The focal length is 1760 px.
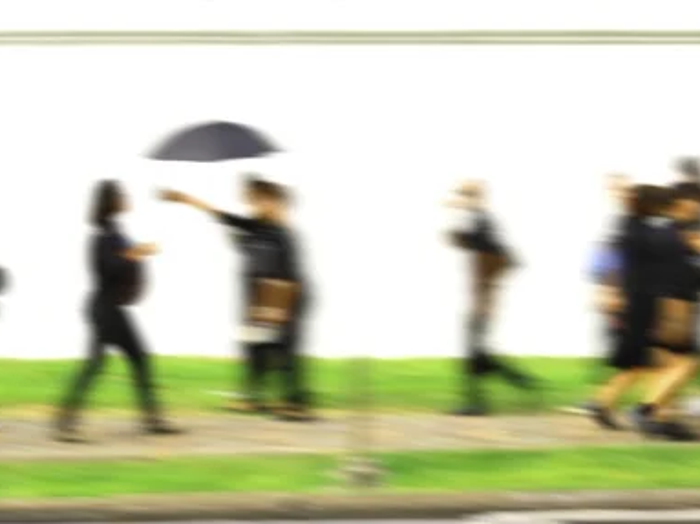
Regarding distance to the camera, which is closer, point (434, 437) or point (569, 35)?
point (434, 437)

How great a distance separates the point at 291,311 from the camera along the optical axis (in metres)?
12.0

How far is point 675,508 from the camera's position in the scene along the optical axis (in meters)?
9.63

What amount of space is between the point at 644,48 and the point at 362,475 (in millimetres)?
5647

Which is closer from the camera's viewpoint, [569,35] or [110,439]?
[110,439]

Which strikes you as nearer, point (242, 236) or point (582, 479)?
point (582, 479)

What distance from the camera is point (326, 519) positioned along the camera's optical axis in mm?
9524

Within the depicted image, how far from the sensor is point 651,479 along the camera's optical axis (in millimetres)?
10162

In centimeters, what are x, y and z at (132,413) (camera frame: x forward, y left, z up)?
(1275, 158, -110)

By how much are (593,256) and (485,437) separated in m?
3.01

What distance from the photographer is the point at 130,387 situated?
1338cm

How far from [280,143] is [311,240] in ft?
2.66

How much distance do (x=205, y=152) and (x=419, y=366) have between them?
3264 mm

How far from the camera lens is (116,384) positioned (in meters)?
13.4

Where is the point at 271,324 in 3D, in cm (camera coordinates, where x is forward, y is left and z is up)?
(1204, 54, -43)

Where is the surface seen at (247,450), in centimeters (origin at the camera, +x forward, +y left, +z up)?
(1104, 64, -118)

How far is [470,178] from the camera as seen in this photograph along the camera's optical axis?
14.2 metres

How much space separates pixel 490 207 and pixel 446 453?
3797 millimetres

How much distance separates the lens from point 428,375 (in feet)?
45.6

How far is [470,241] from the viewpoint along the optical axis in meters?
12.1

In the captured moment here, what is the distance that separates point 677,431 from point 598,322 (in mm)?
2749
